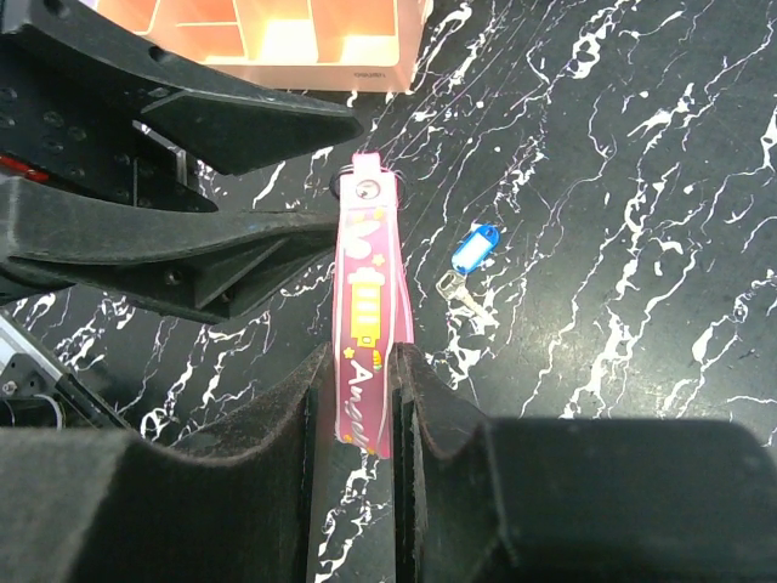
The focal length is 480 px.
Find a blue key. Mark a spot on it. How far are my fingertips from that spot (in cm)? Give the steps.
Where the fingertips would meet: pixel (363, 349), depth ~ 14.9 cm
Blue key: pixel (481, 242), depth ~ 40.9 cm
Ahead = object depth - fingertip depth = 40.9 - 14.9 = 26.0 cm
Right of the fingertips ~ 8.7 cm
Down from the fingertips ~ -6.3 cm
Distance = sqrt(ahead**2 + right**2 + down**2) = sqrt(26.0**2 + 8.7**2 + (-6.3)**2) = 28.1 cm
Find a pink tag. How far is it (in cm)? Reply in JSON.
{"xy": [373, 316], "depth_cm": 13.4}
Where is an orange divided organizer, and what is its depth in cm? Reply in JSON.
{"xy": [333, 45], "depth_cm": 46.9}
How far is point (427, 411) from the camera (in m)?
0.089
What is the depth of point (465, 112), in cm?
44.0
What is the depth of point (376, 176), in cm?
15.8
